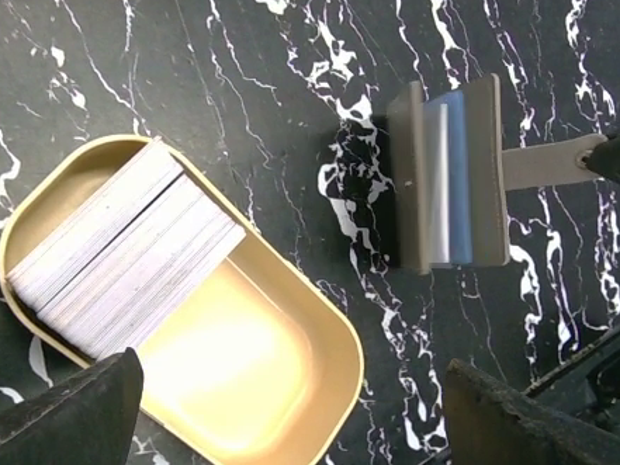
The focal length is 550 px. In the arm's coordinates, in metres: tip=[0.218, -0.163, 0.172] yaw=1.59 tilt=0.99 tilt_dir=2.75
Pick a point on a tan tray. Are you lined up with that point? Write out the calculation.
Tan tray: pixel (253, 368)
Spot straight below the gripper: (134, 331)
Offset right in the image ≈ 0.066 m
Offset up in the image ≈ -0.022 m
Image right, in the arm's axes = (cos(yaw), sin(yaw)) = (cos(1.59), sin(1.59)) = (-0.019, 1.000)
Image up, in the arm's axes = (-sin(yaw), cos(yaw)) = (-1.000, -0.019)
Move = offset right × image right + offset up × image up = 0.066 × (-0.019, 1.000) + (-0.022) × (-1.000, -0.019) = (0.021, 0.066) m
New position = tip + move = (0.218, -0.163) + (0.021, 0.066) = (0.239, -0.097) m
Length of the move = √(0.021² + 0.066²) = 0.069 m
Lined up (within 0.02 m)? 0.069 ≥ 0.02, so no
